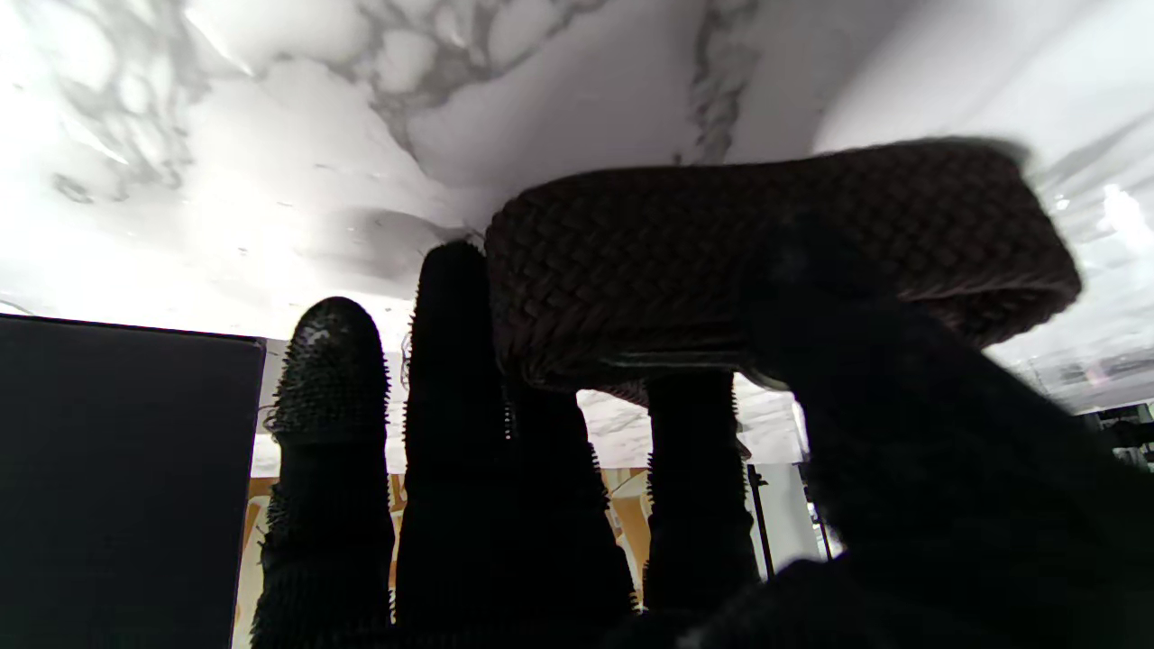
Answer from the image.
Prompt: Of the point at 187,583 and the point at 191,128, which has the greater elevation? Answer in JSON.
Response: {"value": "point at 187,583"}

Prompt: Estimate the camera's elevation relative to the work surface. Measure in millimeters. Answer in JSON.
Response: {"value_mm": 65}

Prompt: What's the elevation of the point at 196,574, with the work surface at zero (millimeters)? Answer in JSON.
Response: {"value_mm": 68}

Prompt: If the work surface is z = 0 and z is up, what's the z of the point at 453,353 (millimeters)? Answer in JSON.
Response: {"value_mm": 33}

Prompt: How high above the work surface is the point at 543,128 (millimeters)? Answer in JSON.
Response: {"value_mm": 0}

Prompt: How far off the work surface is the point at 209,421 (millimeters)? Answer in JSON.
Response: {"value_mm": 27}

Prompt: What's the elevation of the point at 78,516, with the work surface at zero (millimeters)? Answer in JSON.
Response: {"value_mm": 52}

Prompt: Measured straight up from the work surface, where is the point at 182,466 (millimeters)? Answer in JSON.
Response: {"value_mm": 40}

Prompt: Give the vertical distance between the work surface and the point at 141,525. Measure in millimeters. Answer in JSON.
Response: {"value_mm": 55}

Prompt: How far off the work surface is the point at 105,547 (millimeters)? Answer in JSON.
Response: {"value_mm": 59}

